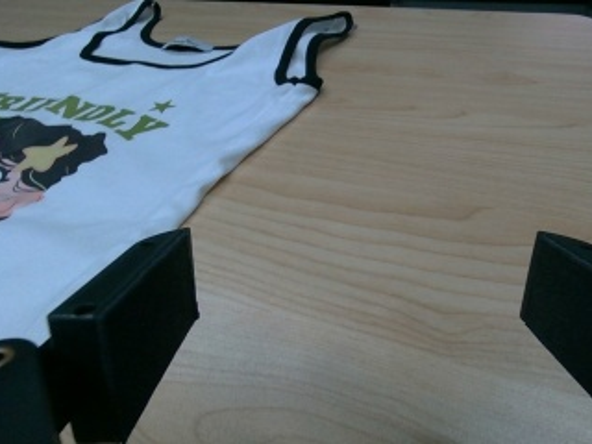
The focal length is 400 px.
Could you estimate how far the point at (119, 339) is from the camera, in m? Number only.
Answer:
0.07
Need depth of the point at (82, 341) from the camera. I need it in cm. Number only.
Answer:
6
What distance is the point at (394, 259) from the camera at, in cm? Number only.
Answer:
16
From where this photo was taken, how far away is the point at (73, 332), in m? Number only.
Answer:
0.06
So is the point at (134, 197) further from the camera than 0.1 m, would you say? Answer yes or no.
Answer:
Yes.
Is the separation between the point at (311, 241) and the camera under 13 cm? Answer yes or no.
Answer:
No.
